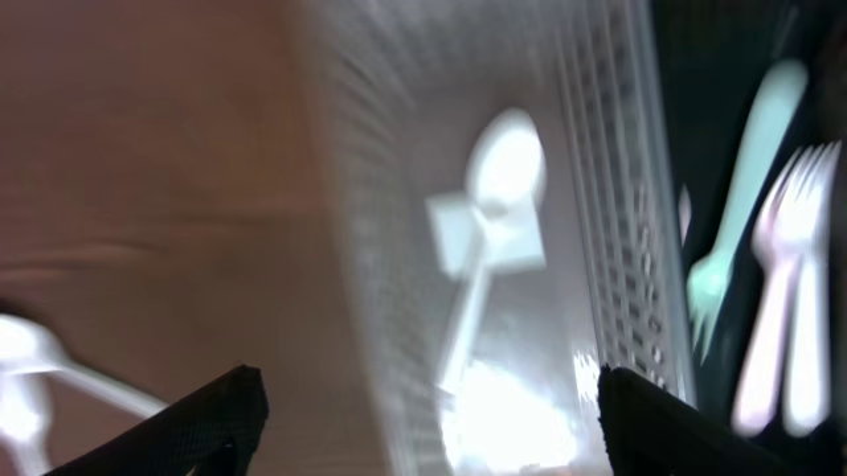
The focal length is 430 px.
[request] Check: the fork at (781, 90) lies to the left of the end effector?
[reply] No.
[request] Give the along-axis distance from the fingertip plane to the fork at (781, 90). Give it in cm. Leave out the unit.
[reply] 17.5
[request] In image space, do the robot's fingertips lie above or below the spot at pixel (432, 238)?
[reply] Below.
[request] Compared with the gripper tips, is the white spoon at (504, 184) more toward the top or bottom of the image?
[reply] Top.
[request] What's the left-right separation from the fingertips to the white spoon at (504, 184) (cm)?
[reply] right: 4.6
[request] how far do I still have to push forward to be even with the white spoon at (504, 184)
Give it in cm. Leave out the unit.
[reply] 17.2
